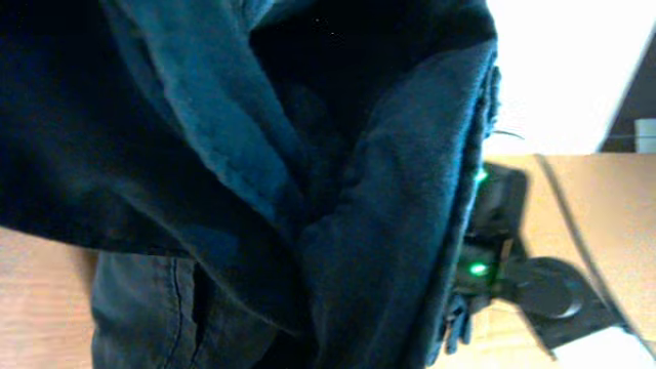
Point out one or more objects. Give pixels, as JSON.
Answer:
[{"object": "shorts", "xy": [257, 174]}]

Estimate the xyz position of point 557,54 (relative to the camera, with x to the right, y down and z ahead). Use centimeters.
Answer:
(36.3, -20.8, 52.8)

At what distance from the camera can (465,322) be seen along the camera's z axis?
0.638 m

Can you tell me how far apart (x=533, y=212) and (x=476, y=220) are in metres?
0.668

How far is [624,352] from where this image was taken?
0.237 metres

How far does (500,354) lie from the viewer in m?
0.777

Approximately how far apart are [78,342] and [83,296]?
2.9cm

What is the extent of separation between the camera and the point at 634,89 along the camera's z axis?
581 millimetres

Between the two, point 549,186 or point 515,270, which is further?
point 549,186

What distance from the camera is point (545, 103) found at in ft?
2.152

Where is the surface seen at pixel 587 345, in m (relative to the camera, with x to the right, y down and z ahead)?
(0.190, 0.119, 0.243)

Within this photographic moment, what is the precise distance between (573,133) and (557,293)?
0.651 meters

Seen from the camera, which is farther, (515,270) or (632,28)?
(632,28)

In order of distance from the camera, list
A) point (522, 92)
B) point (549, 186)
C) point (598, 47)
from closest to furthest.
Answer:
point (598, 47) < point (522, 92) < point (549, 186)

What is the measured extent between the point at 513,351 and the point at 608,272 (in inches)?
10.85

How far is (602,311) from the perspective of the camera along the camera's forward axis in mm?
241

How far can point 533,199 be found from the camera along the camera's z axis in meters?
0.848

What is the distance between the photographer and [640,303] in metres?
0.694
